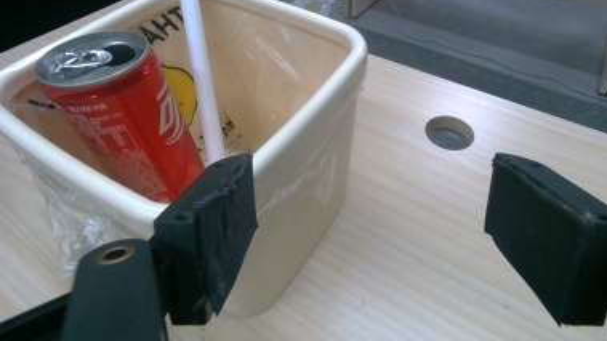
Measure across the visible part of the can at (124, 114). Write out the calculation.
Real size ≈ 5.2 cm
Edge pixels: (88, 143), (165, 82)
Size in the image = √((165 − 88)² + (143 − 82)²) = 98 px
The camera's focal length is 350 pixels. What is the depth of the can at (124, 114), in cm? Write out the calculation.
Distance from the camera = focal length × real size ÷ size in the image = 350 × 5.2 ÷ 98 = 18.6 cm
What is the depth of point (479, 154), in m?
0.342
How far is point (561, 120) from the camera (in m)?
0.375
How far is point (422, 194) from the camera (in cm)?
31.0
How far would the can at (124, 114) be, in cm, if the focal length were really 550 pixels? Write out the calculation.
Distance from the camera = focal length × real size ÷ size in the image = 550 × 5.2 ÷ 98 = 29.2 cm
